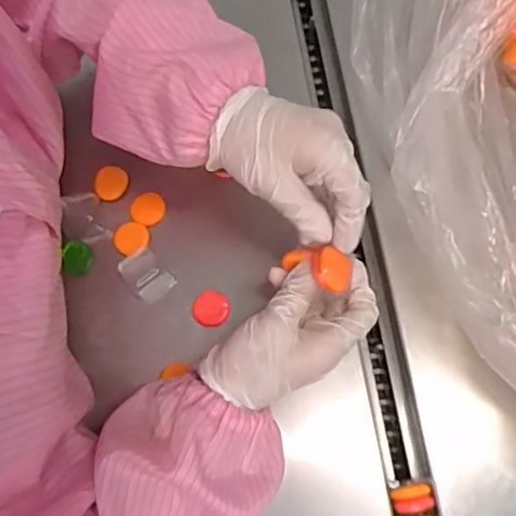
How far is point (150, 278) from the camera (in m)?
0.448
